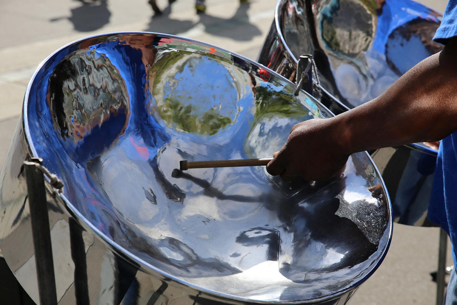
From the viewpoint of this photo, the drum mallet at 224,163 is 103.1 centimeters away.
